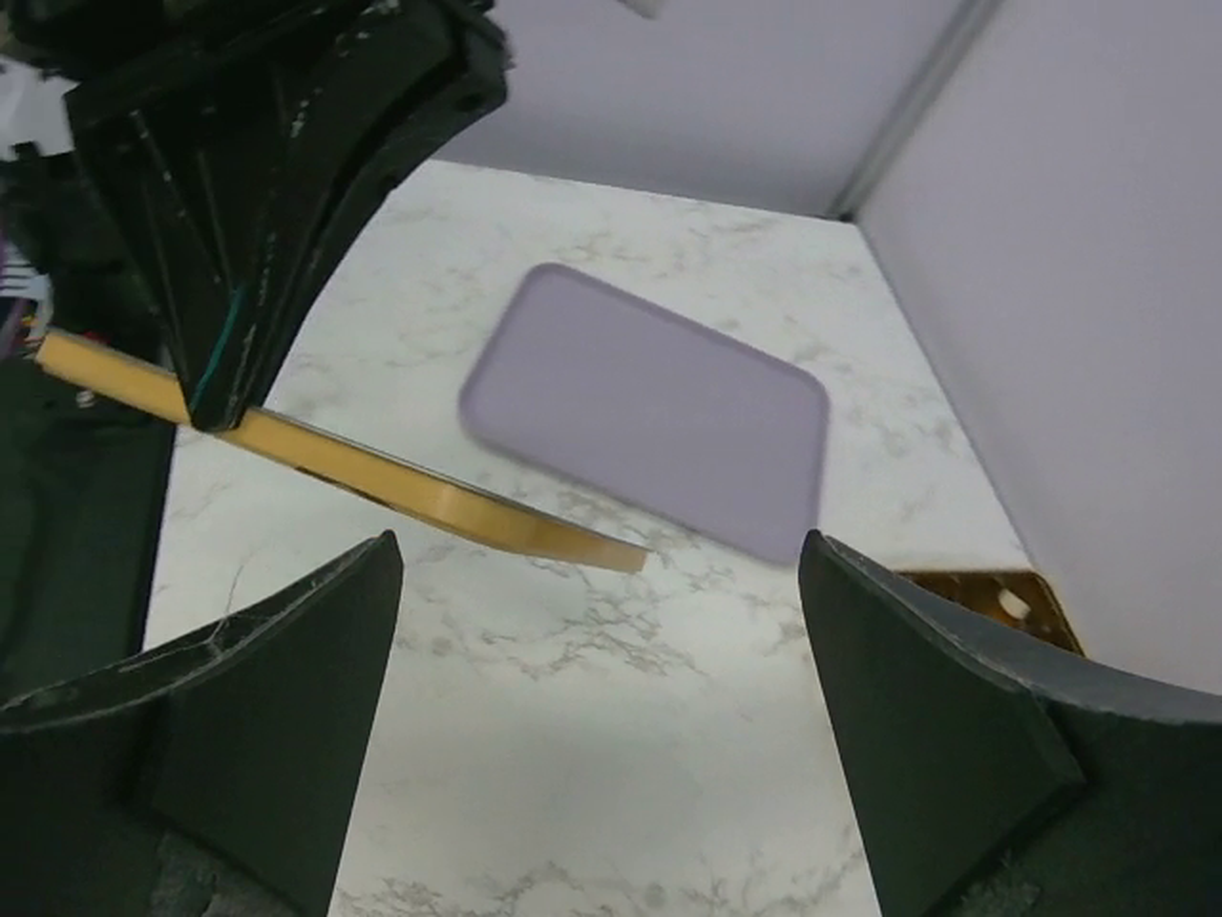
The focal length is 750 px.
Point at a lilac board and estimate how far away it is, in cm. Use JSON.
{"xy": [613, 392], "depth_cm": 63.9}
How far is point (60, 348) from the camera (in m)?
0.226
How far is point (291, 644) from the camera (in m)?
0.100
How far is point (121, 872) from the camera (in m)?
0.067
